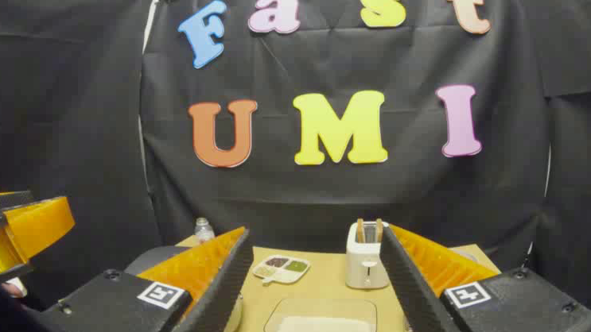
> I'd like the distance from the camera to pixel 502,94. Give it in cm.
I'd estimate 76.7 cm.
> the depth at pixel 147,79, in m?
Roughly 1.031 m from the viewpoint.
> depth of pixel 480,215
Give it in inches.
Depth: 32.5 in.
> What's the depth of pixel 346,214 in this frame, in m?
Its depth is about 0.957 m.
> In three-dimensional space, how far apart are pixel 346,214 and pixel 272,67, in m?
Somewhere around 0.738 m.
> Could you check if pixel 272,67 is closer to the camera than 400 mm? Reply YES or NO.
NO
